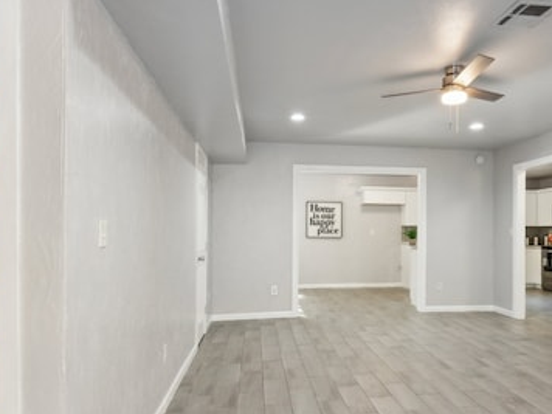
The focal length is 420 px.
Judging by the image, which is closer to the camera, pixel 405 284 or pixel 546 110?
pixel 546 110

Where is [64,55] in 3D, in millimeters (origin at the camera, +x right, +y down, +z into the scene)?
(-679, -498, 1480)

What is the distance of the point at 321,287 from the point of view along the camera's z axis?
27.3ft

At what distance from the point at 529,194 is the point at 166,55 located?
8.38 meters

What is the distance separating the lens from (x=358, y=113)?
4257 millimetres

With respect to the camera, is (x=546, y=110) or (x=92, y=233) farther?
(x=546, y=110)

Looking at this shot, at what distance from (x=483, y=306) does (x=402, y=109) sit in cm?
361

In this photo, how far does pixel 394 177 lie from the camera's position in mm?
8386

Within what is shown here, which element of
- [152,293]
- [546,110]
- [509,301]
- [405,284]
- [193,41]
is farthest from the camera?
[405,284]

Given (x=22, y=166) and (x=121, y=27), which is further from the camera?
(x=121, y=27)

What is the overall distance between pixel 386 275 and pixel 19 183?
782cm

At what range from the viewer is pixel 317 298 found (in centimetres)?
717

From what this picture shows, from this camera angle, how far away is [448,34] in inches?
95.9

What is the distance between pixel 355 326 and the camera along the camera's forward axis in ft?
17.0

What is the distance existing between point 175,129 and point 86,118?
172 cm

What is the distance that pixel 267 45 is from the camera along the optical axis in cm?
275

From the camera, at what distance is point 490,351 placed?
398cm

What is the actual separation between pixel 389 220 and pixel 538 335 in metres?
4.33

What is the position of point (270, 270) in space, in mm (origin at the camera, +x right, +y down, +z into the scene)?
(-35, 864, 5801)

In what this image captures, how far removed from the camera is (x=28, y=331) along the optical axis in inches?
58.3

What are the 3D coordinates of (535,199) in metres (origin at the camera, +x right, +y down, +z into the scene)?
(5.45, -0.16, 8.20)

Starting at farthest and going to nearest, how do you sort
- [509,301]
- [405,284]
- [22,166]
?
1. [405,284]
2. [509,301]
3. [22,166]

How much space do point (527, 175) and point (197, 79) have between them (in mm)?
8042
